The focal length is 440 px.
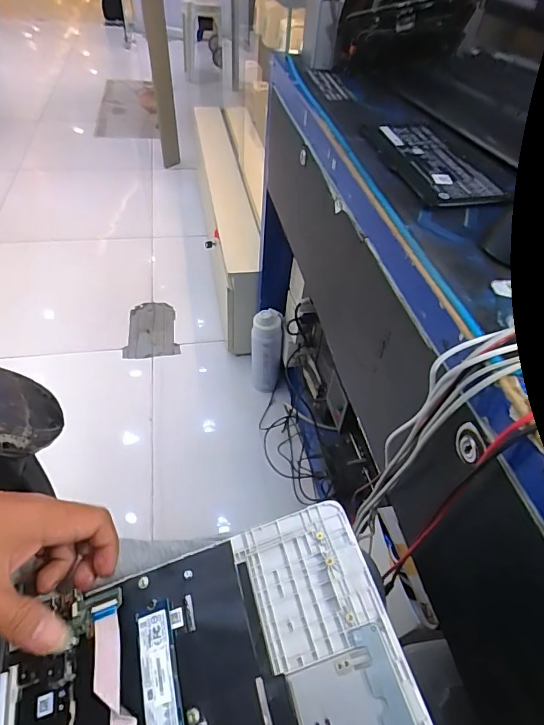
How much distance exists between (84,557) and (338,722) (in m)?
0.20

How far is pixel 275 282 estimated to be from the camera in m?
1.10

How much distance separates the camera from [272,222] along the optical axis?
0.99 m

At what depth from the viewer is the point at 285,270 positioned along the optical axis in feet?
3.52

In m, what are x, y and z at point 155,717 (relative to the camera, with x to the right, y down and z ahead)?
(-0.064, 0.195, 0.240)

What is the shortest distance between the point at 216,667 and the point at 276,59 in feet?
2.80

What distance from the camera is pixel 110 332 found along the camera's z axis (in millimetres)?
2143

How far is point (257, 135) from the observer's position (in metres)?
1.73

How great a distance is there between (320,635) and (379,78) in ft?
2.50

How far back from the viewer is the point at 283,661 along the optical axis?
247 mm

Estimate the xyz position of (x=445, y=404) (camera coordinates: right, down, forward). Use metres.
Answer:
(0.117, 0.028, 0.296)

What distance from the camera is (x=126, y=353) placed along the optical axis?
1337mm

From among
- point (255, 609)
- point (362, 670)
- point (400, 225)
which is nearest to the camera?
point (362, 670)

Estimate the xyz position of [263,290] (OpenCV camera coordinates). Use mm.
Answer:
(-22, -185, 1126)

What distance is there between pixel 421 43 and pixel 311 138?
247 millimetres

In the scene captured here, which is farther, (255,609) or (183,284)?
(183,284)

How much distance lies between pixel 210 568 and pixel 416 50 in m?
0.75

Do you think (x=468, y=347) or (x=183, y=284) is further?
(x=183, y=284)

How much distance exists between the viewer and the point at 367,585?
10.26 inches

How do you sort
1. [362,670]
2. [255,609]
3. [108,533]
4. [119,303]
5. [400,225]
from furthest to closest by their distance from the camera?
[119,303] > [400,225] > [108,533] > [255,609] > [362,670]

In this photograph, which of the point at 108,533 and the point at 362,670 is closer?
the point at 362,670

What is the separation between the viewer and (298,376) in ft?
3.69

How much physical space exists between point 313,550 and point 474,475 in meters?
0.12
